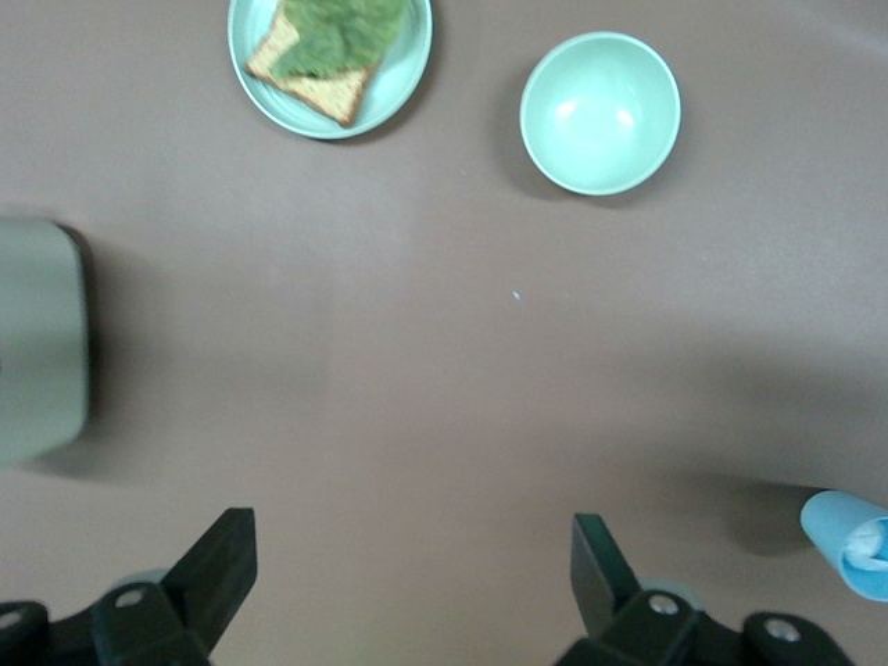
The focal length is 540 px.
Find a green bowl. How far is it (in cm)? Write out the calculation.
Position in the image: (600, 100)
Edge pixels: (600, 32), (600, 194)
Apparent span = 194 - 32 = 162 px
Actual span ≈ 13.6 cm
Distance = focal length × actual span / apparent span = 540 × 13.6 / 162 = 45.3 cm
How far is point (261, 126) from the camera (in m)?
0.547
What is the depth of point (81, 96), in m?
0.564
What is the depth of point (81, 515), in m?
0.627
